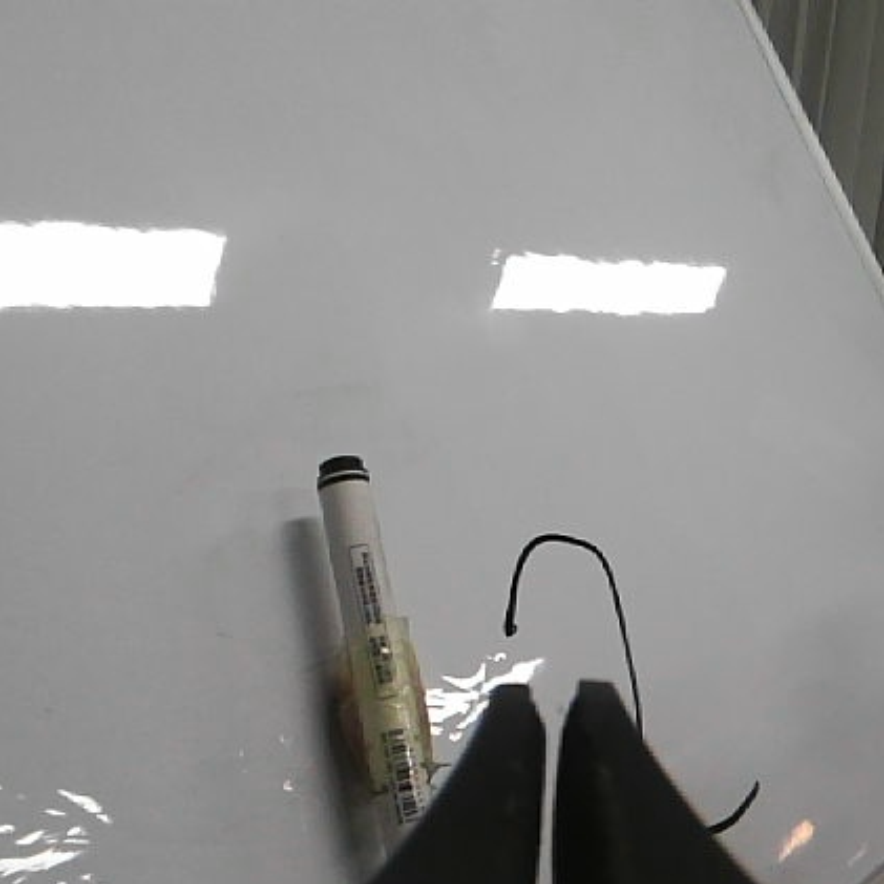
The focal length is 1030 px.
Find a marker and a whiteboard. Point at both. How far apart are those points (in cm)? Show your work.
Marker: at (387, 681), depth ≈ 27.6 cm
Whiteboard: at (112, 771), depth ≈ 24.5 cm
Offset in the image plane ≈ 6.1 cm
Depth offset = 27.6 − 24.5 = 3.1 cm
Straight-line distance = √(offset in the image plane² + depth offset²) = √(6.1² + 3.1²) = 6.8 cm
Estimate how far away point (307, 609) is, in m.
0.296
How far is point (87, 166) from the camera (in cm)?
30.5
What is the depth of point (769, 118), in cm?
66.9
